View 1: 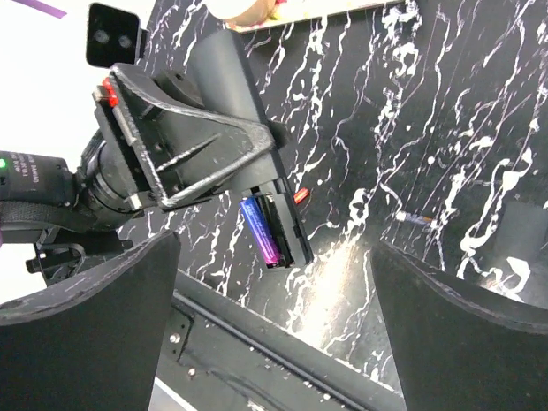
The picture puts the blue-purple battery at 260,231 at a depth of 21.2 centimetres.
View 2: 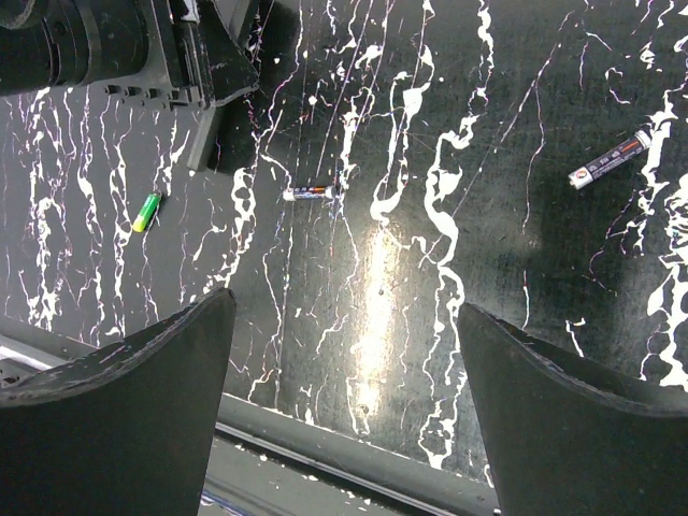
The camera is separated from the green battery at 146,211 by 39.8 centimetres.
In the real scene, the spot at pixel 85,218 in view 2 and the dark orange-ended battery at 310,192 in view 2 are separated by 29.1 centimetres, point to point.
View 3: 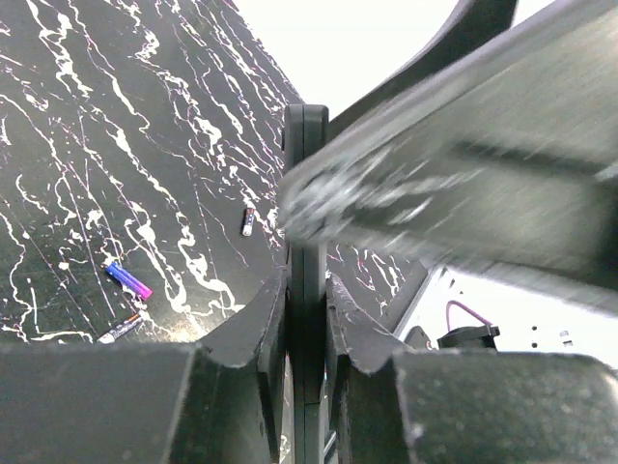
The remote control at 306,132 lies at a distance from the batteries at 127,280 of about 28.6 centimetres.
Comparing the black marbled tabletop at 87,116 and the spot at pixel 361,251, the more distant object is the spot at pixel 361,251.
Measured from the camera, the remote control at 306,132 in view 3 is 10.2 centimetres away.
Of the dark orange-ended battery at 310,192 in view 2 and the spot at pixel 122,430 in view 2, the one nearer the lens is the spot at pixel 122,430 in view 2.
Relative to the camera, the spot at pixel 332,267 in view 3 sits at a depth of 53.3 centimetres.
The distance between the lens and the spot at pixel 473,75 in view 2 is 26.9 centimetres.
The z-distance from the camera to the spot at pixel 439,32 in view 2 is 27.7 centimetres.
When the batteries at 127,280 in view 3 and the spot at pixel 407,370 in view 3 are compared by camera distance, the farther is the batteries at 127,280 in view 3.
